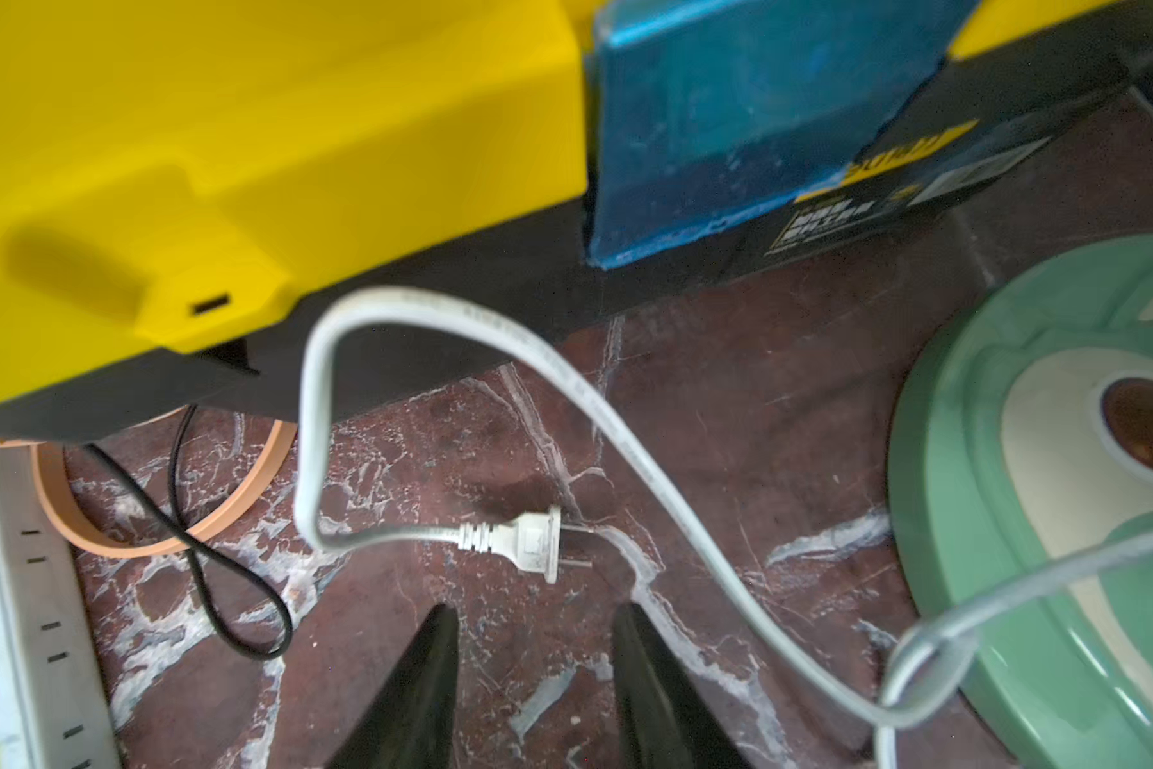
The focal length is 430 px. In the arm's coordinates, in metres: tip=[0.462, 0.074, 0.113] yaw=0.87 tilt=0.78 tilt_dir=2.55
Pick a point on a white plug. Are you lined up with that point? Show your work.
White plug: at (528, 537)
Spot straight below the gripper: (560, 579)
Gap right in the image ≈ -0.011 m
Gap up in the image ≈ 0.017 m
Image right, in the arm's axes = (cos(yaw), sin(yaw)) = (cos(0.87), sin(0.87)) = (0.645, 0.764)
Image up, in the arm's axes = (-sin(yaw), cos(yaw)) = (-0.764, 0.645)
Move = gap right × image right + gap up × image up = -0.011 × (0.645, 0.764) + 0.017 × (-0.764, 0.645) = (-0.020, 0.003) m
Target = tip + move = (0.462, 0.074) + (-0.020, 0.003) = (0.442, 0.077) m
Distance to move = √((-0.020)² + 0.003²) = 0.02022 m
Lined up (within 0.02 m)? 0.02022 ≥ 0.02, so no
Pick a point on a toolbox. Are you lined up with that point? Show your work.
Toolbox: at (248, 152)
Spot straight below the gripper: (560, 579)
Gap right in the image ≈ -0.032 m
Gap up in the image ≈ 0.064 m
Image right, in the arm's axes = (cos(yaw), sin(yaw)) = (cos(0.87), sin(0.87)) = (0.645, 0.764)
Image up, in the arm's axes = (-sin(yaw), cos(yaw)) = (-0.764, 0.645)
Move = gap right × image right + gap up × image up = -0.032 × (0.645, 0.764) + 0.064 × (-0.764, 0.645) = (-0.070, 0.017) m
Target = tip + move = (0.462, 0.074) + (-0.070, 0.017) = (0.392, 0.091) m
Distance to move = √((-0.070)² + 0.017²) = 0.072 m
Lined up (within 0.02 m)? 0.072 ≥ 0.02, so no
